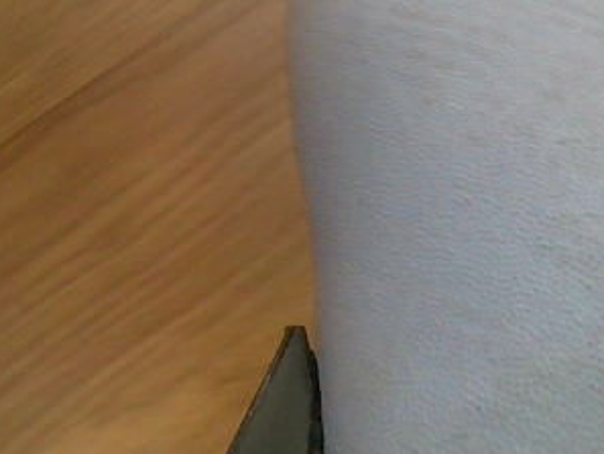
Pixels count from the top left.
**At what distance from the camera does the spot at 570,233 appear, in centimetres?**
Roughly 7.2 centimetres.

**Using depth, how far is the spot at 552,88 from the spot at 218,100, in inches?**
10.1 inches or so.

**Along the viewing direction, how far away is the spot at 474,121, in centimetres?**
Somewhere near 7.8 centimetres.

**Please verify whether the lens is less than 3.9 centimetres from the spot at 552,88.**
no

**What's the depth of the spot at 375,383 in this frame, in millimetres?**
Maybe 74 millimetres.

